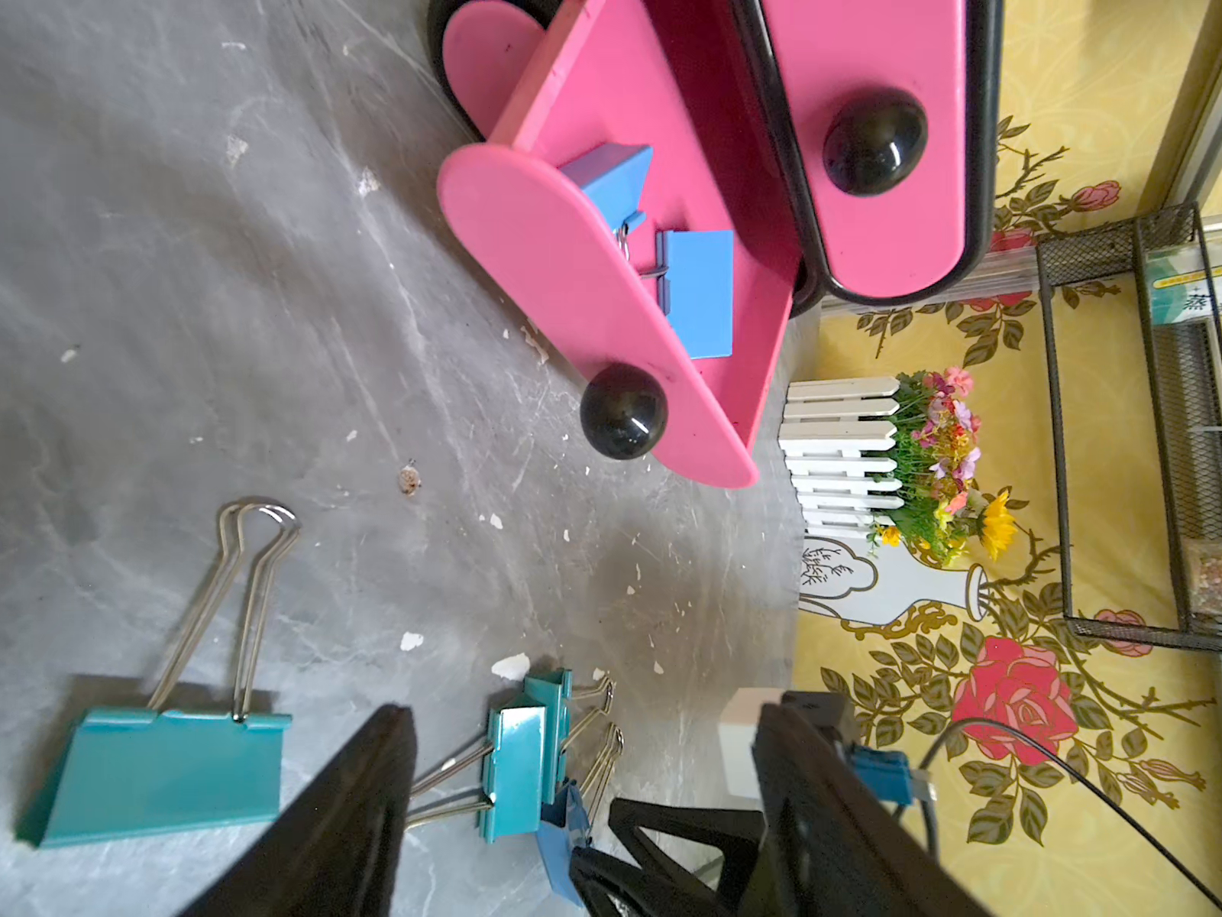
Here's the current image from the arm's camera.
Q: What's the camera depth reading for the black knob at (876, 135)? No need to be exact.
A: Maybe 164 mm.
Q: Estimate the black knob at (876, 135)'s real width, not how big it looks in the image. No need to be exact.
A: About 29 mm across.
